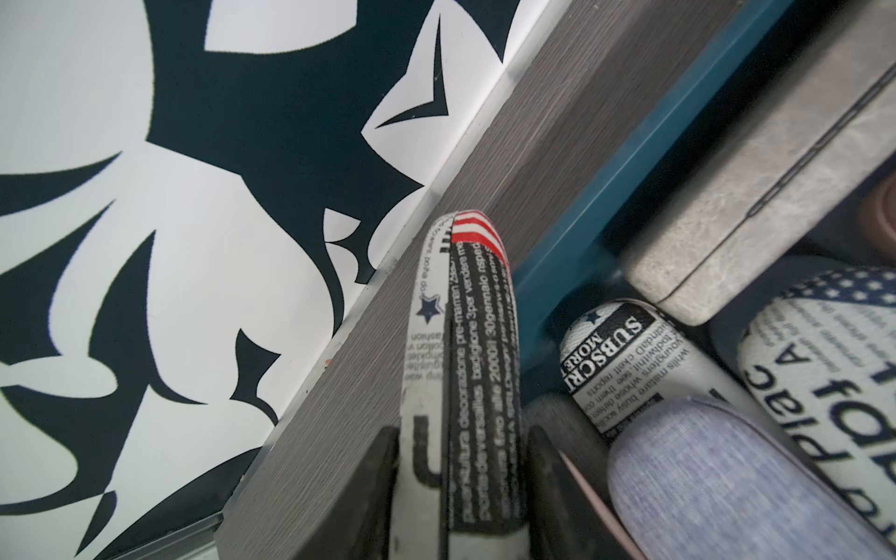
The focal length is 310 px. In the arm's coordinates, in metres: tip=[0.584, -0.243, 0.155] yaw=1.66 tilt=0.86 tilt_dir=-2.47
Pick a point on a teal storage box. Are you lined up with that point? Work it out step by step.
Teal storage box: pixel (606, 194)
Going straight down, the gripper lands at: (456, 446)
Gap right in the picture ≈ 0.042 m
Gap up in the picture ≈ 0.089 m
Picture right, in the arm's axes = (cos(yaw), sin(yaw)) = (cos(1.66), sin(1.66)) = (-0.089, 0.996)
Picture up, in the arm's axes = (-sin(yaw), cos(yaw)) = (-0.996, -0.089)
Move = gap right · picture right + gap up · picture up = 0.042 · (-0.089, 0.996) + 0.089 · (-0.996, -0.089) = (-0.092, 0.034) m
Target = tip + move = (0.584, -0.243) + (-0.092, 0.034) = (0.492, -0.209) m
Length of the move = √((-0.092)² + 0.034²) = 0.098 m
Lined up (within 0.02 m)? 0.098 ≥ 0.02, so no
